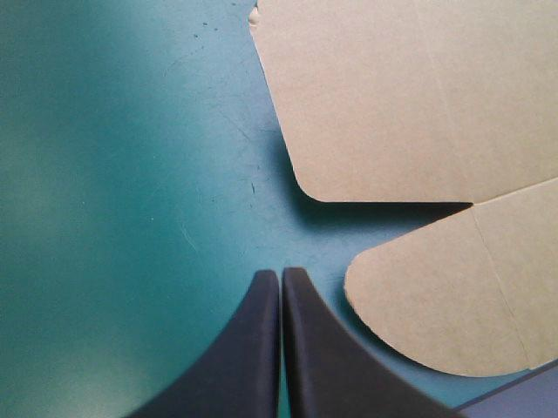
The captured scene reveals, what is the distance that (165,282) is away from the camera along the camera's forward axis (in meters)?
0.27

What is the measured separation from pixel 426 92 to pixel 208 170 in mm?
150

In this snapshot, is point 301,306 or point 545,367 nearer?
point 301,306

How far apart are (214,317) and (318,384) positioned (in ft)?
0.67

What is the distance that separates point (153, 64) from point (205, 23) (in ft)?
0.18

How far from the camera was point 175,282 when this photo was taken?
26.7 centimetres

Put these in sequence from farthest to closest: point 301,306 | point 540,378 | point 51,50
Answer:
point 51,50 → point 540,378 → point 301,306

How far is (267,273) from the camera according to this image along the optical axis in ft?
0.37

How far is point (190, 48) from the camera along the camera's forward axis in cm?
33.2

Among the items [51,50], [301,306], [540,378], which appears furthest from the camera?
[51,50]

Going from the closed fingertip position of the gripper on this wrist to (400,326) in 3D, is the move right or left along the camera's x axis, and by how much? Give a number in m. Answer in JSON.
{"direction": "right", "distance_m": 0.071}

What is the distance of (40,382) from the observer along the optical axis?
0.808 ft

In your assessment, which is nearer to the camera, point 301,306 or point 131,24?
point 301,306

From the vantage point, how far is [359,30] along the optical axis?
26.4cm

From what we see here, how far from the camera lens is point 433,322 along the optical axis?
251 millimetres

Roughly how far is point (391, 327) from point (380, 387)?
7.83 inches

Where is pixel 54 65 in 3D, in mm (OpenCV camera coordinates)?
(-165, -91, 325)

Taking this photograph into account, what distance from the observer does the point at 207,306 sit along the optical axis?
263 millimetres

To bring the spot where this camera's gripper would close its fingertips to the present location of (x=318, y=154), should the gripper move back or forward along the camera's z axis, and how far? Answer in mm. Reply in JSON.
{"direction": "forward", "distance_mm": 132}

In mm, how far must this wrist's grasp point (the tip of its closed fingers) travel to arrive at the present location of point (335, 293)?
154

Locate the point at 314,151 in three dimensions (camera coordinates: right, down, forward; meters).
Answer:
(0.023, -0.021, 0.252)

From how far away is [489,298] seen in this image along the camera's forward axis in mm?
255

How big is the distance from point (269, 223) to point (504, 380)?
164 mm

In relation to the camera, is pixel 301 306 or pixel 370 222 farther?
pixel 370 222

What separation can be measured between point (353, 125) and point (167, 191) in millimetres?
129

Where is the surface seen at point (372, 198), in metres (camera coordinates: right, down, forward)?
(0.057, 0.006, 0.253)

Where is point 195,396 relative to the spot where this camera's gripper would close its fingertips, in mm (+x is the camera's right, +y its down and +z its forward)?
(-13, -1, -57)
